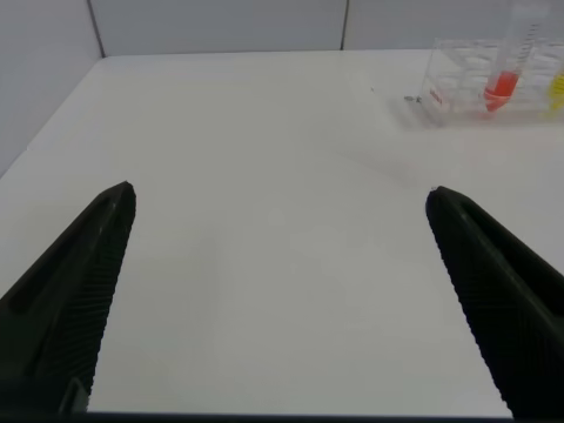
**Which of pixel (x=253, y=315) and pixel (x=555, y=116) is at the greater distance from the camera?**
pixel (x=555, y=116)

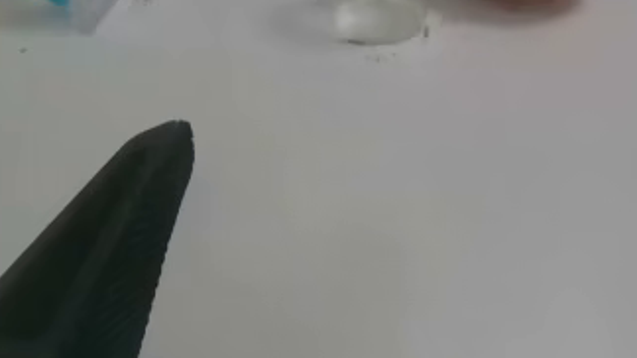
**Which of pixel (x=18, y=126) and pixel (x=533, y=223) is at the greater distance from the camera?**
pixel (x=18, y=126)

